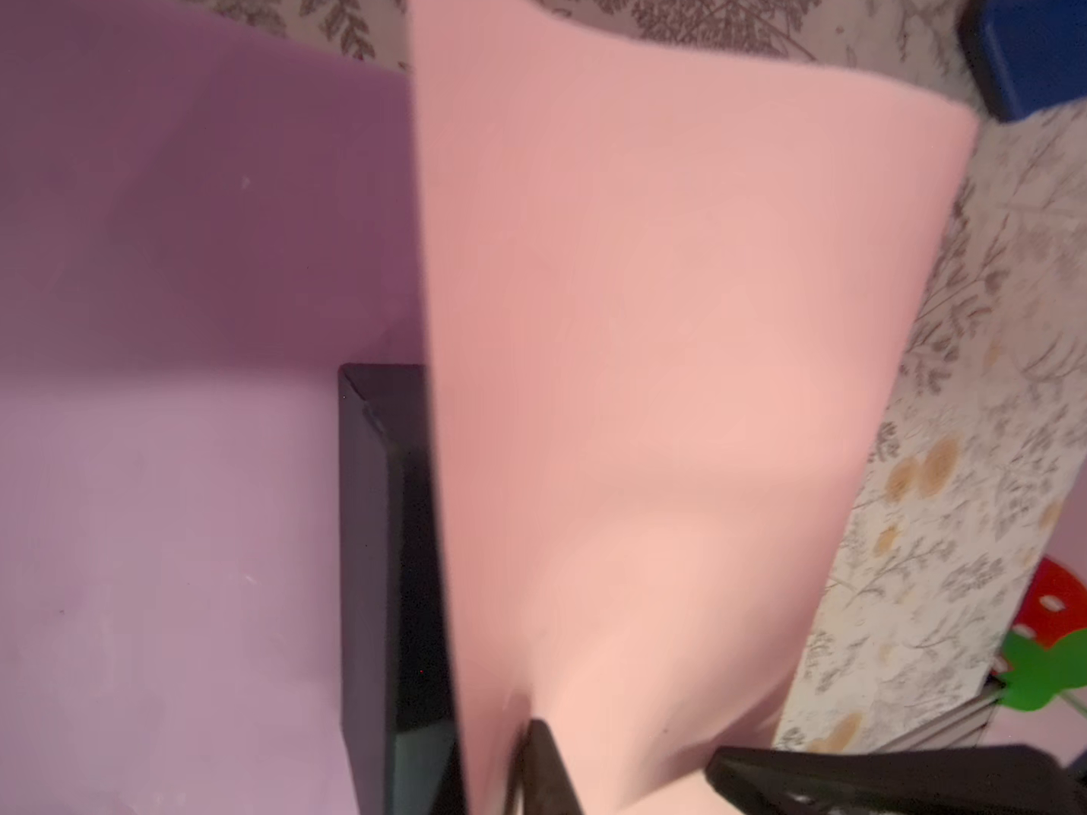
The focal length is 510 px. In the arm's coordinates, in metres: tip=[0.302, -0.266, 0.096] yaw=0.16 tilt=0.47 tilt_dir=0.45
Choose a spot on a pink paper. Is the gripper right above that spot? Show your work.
Pink paper: at (666, 352)
Spot straight below the gripper: (501, 751)
Offset right in the picture ≈ 0.027 m
Offset up in the picture ≈ 0.067 m
Picture right, in the arm's axes = (cos(yaw), sin(yaw)) = (cos(0.16), sin(0.16)) = (0.987, 0.159)
Picture up, in the arm's axes = (-sin(yaw), cos(yaw)) = (-0.159, 0.987)
Move = offset right * picture right + offset up * picture up = 0.027 * (0.987, 0.159) + 0.067 * (-0.159, 0.987) = (0.016, 0.070) m
New position = tip + move = (0.302, -0.266) + (0.016, 0.070) = (0.318, -0.196) m
Distance to move = sqrt(0.016^2 + 0.070^2) = 0.072 m
Lined up (within 0.02 m)? 0.072 >= 0.02, so no
